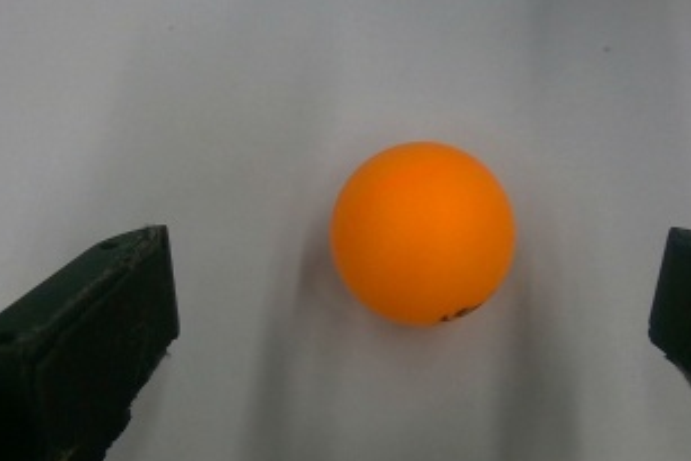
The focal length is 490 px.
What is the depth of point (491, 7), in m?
0.155
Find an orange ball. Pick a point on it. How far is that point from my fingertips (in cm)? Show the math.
Where the fingertips would meet: at (410, 243), depth ≈ 11.4 cm
Orange ball: at (424, 217), depth ≈ 9.3 cm
Ahead = object depth − fingertip depth = 9.3 − 11.4 = -2.1 cm
Right of the fingertips ≈ 0.1 cm
Down from the fingertips ≈ -0.6 cm
Total distance = √(ahead² + right² + down²) = √((-2.1)² + 0.1² + (-0.6)²) = 2.2 cm
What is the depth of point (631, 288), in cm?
12.7
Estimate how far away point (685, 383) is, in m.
0.119
